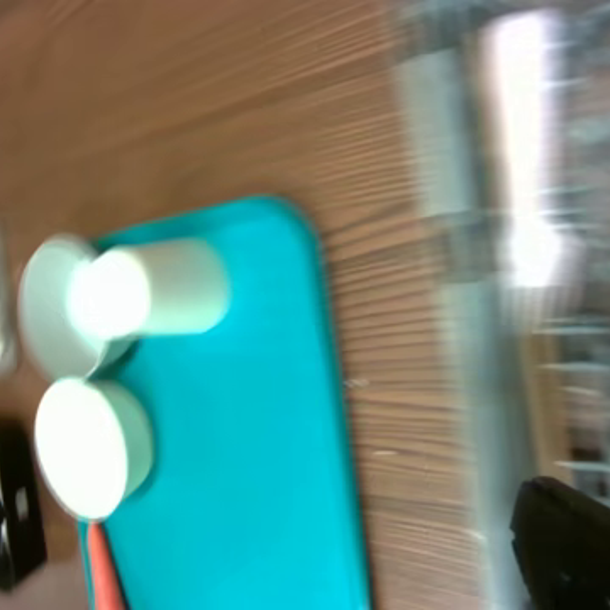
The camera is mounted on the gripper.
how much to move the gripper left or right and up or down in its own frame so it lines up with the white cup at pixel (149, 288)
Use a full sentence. To line the gripper up with the white cup at pixel (149, 288) in its own frame, it should move 0.071m left and 0.069m down.
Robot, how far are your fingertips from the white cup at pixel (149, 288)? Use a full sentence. Distance from the claw tips to the white cup at pixel (149, 288) is estimated at 0.276m.
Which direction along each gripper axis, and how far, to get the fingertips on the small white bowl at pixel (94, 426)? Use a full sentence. The fingertips will meet the small white bowl at pixel (94, 426) after a gripper-frame move of 0.148m left, 0.234m down and 0.330m forward.
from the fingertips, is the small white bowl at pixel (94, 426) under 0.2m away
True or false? false
